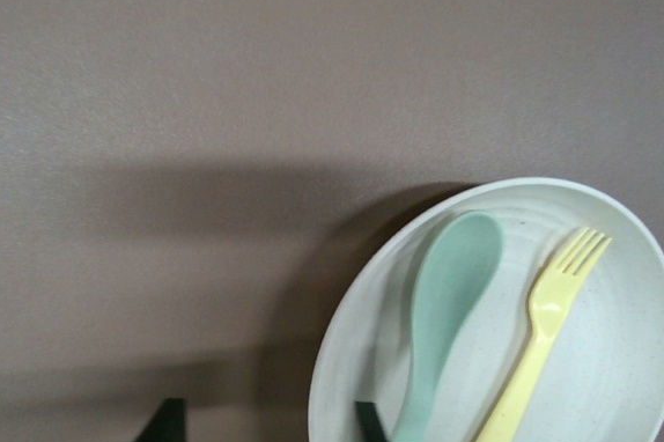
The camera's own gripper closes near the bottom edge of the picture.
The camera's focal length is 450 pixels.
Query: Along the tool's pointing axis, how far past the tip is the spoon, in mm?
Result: 44 mm.
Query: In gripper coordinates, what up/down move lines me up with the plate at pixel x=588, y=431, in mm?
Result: 38 mm down.
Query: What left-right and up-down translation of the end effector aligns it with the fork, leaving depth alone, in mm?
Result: 143 mm to the right, then 49 mm up.
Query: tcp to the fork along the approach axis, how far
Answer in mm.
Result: 68 mm.
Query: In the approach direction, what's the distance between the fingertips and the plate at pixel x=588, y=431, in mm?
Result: 86 mm.
